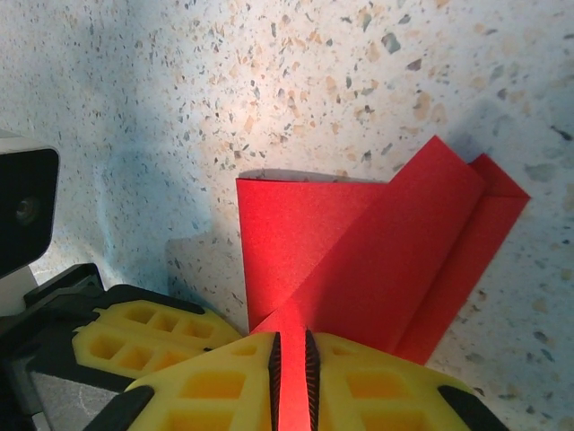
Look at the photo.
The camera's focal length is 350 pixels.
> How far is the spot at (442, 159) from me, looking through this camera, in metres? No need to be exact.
0.07 metres
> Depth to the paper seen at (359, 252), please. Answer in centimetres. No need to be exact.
9 centimetres
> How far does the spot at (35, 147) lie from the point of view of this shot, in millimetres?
110 millimetres
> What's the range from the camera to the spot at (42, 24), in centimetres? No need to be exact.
20 centimetres
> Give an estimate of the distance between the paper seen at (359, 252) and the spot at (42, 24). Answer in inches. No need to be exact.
9 inches
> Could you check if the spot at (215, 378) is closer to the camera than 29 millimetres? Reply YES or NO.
NO
